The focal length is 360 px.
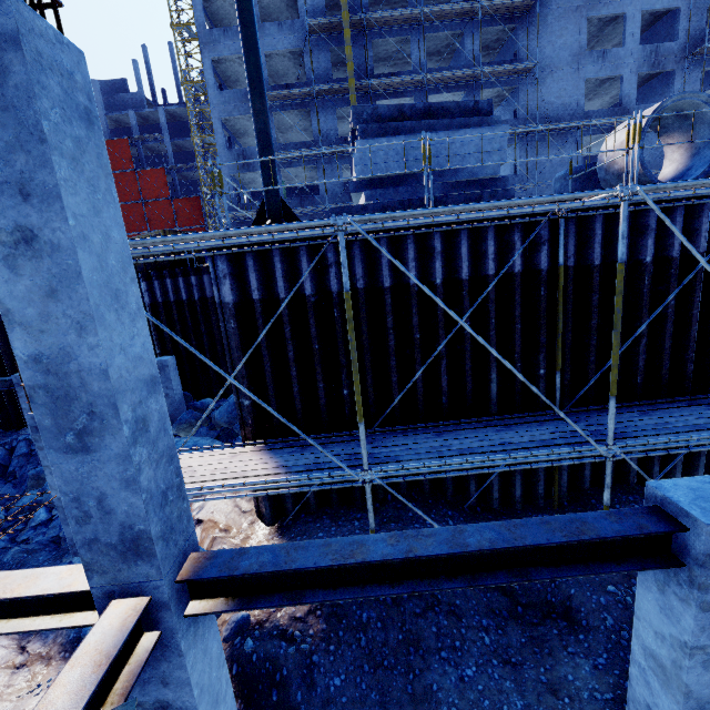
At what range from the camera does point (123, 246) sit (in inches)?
111

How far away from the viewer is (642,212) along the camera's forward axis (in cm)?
662

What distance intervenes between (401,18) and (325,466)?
106 feet

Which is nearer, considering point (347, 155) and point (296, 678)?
point (296, 678)

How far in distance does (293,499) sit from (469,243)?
253 inches

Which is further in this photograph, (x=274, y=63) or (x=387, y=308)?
(x=274, y=63)

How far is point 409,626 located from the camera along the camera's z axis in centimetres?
564

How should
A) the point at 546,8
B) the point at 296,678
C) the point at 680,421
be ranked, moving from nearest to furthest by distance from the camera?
the point at 296,678, the point at 680,421, the point at 546,8

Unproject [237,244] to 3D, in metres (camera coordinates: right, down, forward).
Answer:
(-2.12, -2.00, 6.42)

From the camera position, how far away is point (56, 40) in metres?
2.32

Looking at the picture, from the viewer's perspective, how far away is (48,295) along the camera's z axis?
2.37 metres

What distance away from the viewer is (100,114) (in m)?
48.1

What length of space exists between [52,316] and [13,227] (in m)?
0.59

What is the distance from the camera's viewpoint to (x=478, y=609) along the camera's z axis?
19.5 ft

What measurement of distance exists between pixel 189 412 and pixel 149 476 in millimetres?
10570

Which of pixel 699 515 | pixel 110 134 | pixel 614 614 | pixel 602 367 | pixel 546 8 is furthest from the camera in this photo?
pixel 110 134

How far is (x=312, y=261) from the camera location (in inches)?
264

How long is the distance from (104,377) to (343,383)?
16.2ft

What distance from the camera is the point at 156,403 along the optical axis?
9.98ft

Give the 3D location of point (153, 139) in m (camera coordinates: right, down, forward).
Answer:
(-29.83, -31.97, 52.59)

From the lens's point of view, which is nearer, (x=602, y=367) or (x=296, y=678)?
(x=296, y=678)

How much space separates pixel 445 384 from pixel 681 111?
7.18 metres

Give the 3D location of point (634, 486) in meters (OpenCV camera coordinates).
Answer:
(6.10, 2.88, 7.77)
